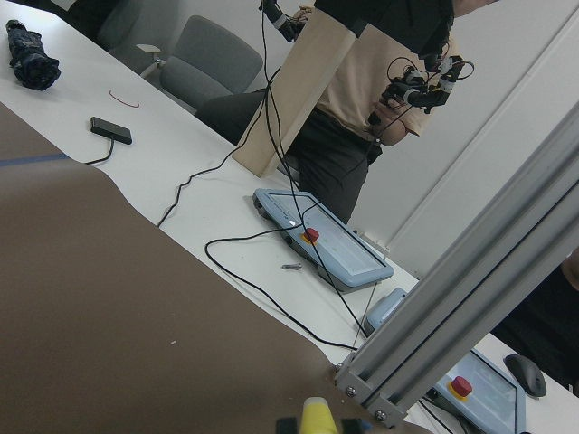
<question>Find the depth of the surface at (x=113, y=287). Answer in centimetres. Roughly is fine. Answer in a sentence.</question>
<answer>From the lens, the surface at (x=113, y=287) is about 34 centimeters away.</answer>
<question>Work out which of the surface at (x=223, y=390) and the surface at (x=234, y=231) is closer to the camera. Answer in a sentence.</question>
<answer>Looking at the surface at (x=223, y=390) and the surface at (x=234, y=231), the camera sits closer to the surface at (x=223, y=390).</answer>
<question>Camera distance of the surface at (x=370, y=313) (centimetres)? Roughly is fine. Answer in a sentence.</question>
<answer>Looking through the camera, the surface at (x=370, y=313) is about 73 centimeters away.</answer>
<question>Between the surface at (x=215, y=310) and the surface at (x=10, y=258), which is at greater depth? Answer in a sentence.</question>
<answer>From the camera's viewpoint, the farther of the surface at (x=215, y=310) and the surface at (x=10, y=258) is the surface at (x=215, y=310).</answer>
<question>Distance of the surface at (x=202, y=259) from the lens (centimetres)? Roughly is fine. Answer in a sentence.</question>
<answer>Seen from the camera, the surface at (x=202, y=259) lies at a depth of 64 centimeters.</answer>
